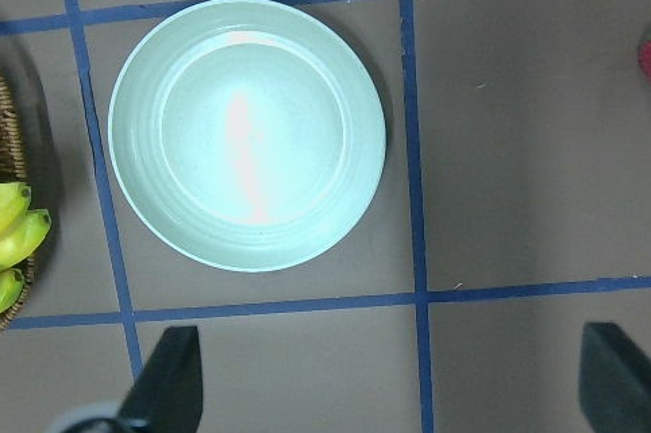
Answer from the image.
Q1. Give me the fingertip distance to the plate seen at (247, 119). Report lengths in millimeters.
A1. 324 mm.

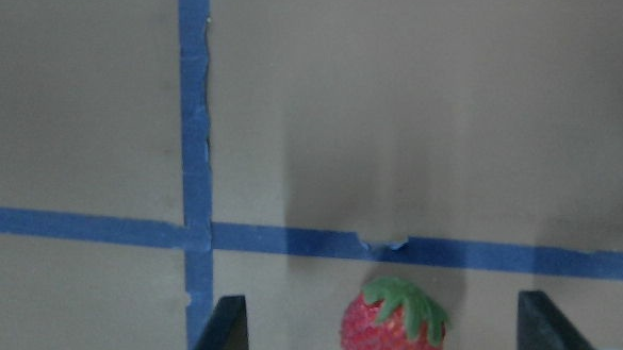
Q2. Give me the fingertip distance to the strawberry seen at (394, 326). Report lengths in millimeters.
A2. 21 mm.

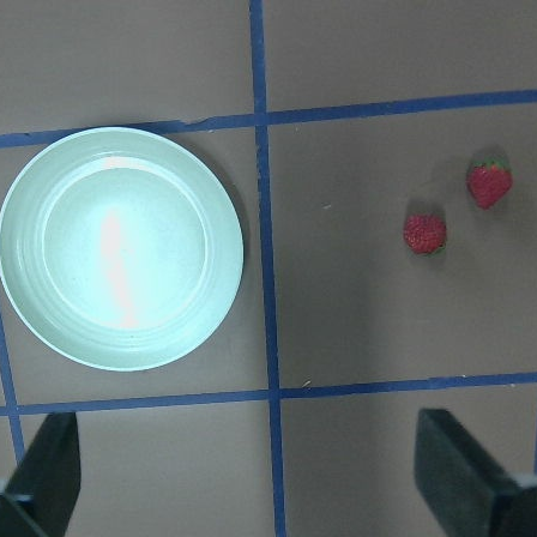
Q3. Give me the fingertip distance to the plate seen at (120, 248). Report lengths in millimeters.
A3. 322 mm.

